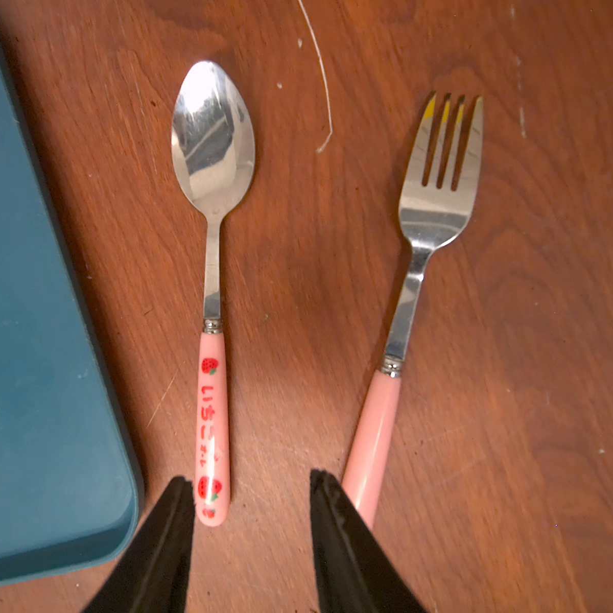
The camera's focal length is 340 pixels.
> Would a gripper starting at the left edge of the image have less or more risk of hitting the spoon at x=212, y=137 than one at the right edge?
more
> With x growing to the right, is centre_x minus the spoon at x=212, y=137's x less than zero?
no
